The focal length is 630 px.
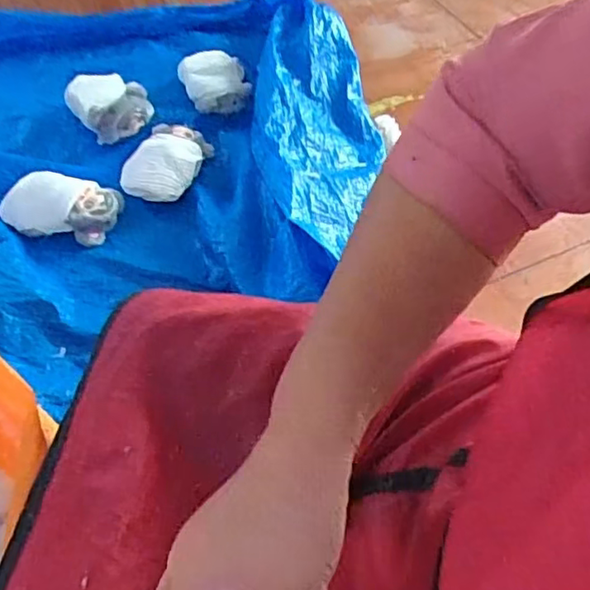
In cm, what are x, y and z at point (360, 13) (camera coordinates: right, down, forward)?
(14.8, -63.5, 141.1)

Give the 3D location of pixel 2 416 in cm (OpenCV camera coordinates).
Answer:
(-25.4, 10.5, 54.3)

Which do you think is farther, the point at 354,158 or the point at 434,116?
the point at 354,158

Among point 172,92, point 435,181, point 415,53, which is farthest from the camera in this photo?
point 415,53

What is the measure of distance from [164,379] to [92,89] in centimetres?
78.3

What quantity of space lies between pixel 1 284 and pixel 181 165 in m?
0.338

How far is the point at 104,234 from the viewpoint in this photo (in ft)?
3.247

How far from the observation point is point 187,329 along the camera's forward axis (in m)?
0.473

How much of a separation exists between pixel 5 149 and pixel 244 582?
3.122ft

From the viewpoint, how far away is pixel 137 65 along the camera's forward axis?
1.258 m

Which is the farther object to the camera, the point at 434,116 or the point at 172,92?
the point at 172,92

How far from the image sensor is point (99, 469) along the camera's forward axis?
0.432 meters

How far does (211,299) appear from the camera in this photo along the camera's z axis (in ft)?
1.633

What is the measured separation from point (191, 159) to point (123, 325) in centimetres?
60.0

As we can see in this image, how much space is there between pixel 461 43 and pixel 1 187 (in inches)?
38.58

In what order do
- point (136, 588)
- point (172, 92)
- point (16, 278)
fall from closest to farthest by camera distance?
point (136, 588)
point (16, 278)
point (172, 92)

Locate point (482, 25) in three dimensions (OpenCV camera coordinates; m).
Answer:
(0.405, -0.583, 1.350)

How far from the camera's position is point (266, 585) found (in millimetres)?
272

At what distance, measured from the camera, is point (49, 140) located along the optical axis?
1069 mm

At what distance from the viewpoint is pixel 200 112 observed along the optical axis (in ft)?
3.759

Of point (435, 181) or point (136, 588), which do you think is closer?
point (435, 181)

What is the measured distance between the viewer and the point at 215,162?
108.9 centimetres

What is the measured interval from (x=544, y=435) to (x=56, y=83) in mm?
1180
